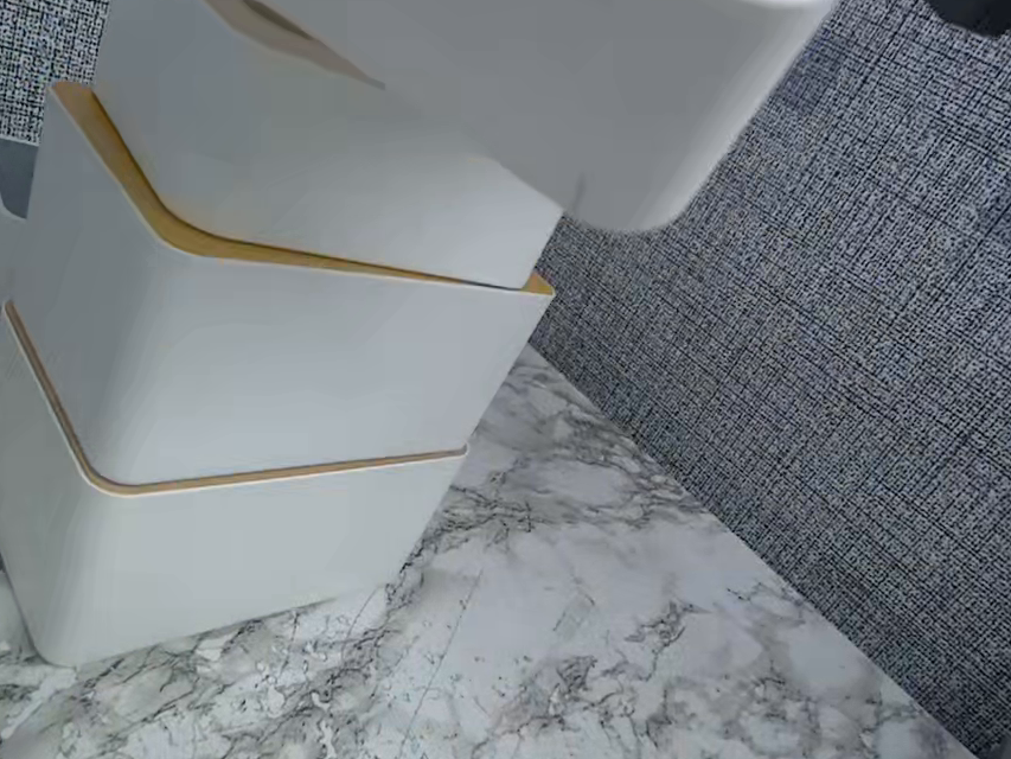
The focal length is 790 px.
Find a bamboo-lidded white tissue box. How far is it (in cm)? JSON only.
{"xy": [270, 141], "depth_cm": 25.0}
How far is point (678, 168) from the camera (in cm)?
14.4
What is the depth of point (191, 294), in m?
0.255
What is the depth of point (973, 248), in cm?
65.8
